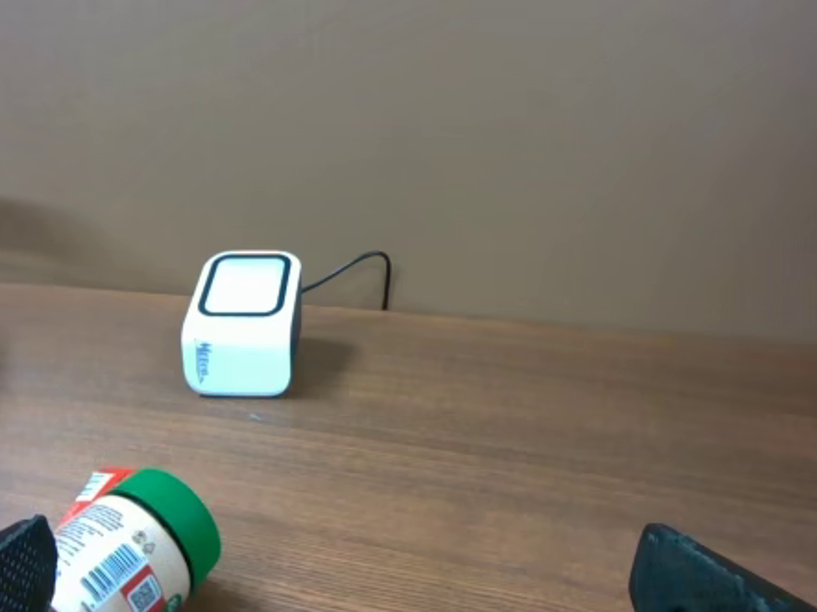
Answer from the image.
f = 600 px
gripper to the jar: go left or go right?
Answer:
Left.
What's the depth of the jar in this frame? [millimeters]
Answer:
Maybe 266 mm.
